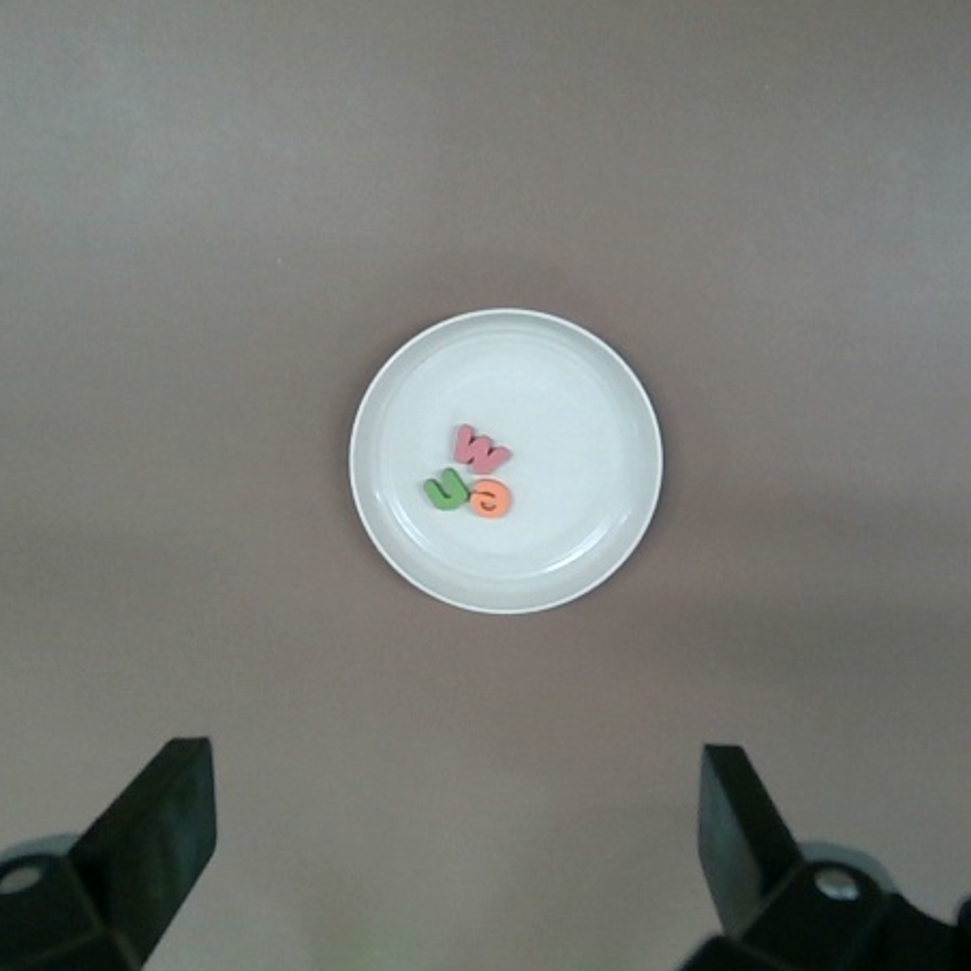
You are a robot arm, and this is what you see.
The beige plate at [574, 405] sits 388 mm from the gripper's fingertips.
